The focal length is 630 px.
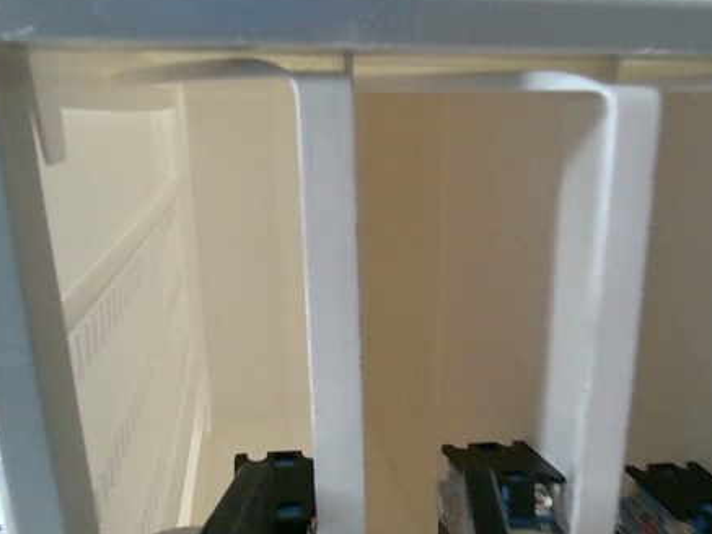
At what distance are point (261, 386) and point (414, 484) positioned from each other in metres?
0.255

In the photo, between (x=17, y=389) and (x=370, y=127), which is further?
(x=370, y=127)

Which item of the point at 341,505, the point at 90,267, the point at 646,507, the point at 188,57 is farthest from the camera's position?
the point at 646,507

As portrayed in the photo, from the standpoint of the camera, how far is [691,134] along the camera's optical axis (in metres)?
0.182

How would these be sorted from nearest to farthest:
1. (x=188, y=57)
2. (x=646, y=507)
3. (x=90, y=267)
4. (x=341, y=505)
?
(x=188, y=57) → (x=341, y=505) → (x=90, y=267) → (x=646, y=507)

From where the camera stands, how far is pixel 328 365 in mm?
135

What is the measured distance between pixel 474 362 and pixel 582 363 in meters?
0.075

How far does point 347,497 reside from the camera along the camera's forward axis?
144 millimetres

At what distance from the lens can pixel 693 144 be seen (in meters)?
0.183

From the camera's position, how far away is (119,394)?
194mm

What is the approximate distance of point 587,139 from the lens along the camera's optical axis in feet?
0.475

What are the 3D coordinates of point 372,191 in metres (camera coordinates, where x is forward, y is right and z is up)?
(0.241, 0.007, 0.029)

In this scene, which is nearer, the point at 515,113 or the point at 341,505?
the point at 341,505

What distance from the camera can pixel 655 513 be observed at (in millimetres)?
200

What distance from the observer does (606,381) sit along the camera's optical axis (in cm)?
15.0

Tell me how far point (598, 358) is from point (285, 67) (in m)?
0.098

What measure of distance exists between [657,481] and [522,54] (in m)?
0.158

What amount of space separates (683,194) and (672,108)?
31 millimetres

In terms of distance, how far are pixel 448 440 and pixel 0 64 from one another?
0.656ft

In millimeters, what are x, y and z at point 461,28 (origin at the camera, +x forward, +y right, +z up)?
(120, 20, 45)

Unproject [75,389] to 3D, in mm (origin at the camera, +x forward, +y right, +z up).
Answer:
(144, -62, -27)

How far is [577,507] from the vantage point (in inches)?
6.27

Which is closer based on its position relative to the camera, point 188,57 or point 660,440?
point 188,57
